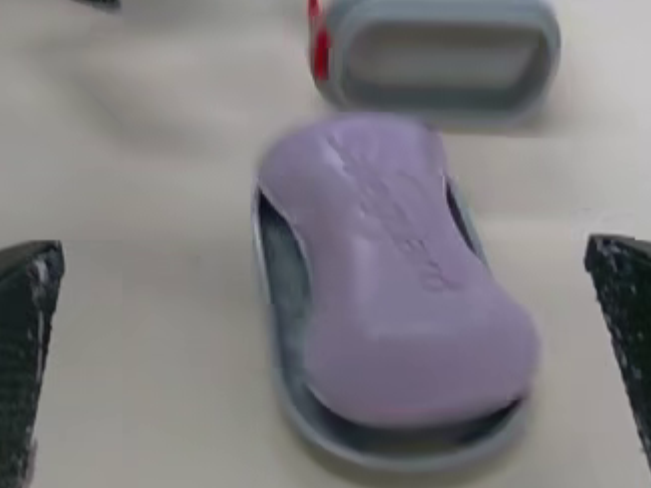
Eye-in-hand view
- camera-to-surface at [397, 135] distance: 19.1 cm.
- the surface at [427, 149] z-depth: 19.0 cm.
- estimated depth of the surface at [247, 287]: 19.5 cm.
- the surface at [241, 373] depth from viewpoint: 17.8 cm.
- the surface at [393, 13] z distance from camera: 21.6 cm.
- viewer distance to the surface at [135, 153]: 22.5 cm.
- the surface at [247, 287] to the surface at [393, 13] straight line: 8.7 cm.
